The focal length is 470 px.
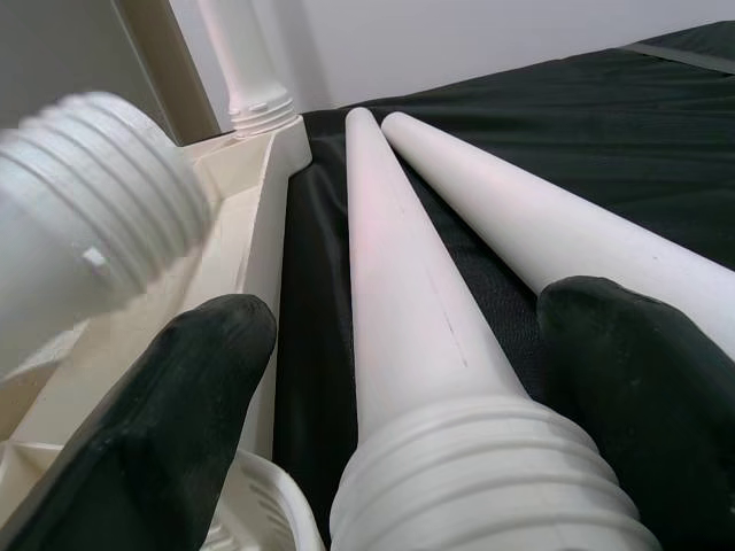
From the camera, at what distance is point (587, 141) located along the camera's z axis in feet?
1.016

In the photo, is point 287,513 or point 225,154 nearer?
point 287,513

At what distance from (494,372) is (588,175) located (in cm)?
20.7

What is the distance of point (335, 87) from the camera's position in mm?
624

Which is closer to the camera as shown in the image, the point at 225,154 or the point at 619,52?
the point at 225,154

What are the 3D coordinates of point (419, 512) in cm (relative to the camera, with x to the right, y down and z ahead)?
(0.7, 3.3, 6.3)

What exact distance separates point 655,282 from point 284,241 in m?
0.189

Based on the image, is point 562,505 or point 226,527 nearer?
point 562,505

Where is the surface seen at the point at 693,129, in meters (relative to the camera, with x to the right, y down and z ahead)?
(0.204, -0.088, 0.291)

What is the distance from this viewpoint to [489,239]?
0.185 meters

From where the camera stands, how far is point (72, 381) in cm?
15.1

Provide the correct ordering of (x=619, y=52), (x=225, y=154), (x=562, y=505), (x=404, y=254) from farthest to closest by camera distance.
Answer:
(x=619, y=52)
(x=225, y=154)
(x=404, y=254)
(x=562, y=505)

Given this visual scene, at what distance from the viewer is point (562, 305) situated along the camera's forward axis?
0.094 meters

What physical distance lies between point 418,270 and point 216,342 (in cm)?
7.3

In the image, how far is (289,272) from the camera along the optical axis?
0.754 ft

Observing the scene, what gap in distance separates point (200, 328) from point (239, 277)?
0.086 meters

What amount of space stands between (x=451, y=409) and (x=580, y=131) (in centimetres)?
31.6

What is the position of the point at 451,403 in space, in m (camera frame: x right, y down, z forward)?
(0.014, 0.023, 0.079)

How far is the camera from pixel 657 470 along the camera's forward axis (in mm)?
65

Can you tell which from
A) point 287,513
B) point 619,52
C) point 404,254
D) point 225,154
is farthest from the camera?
point 619,52

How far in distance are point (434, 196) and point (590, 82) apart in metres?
0.318

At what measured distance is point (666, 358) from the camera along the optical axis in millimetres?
64

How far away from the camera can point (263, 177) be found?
0.261 m
